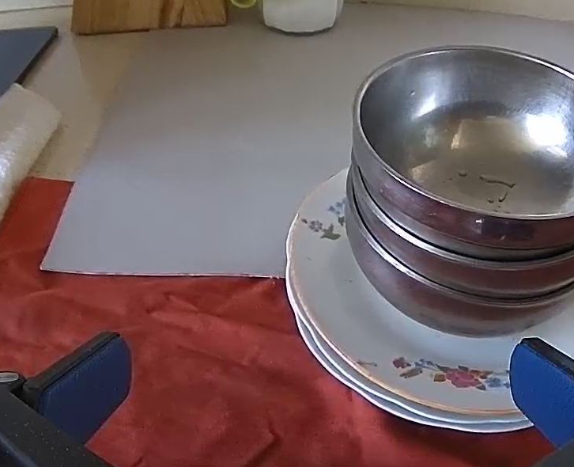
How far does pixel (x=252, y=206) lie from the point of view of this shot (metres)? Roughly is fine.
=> 0.38
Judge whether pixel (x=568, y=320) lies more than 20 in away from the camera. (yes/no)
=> no
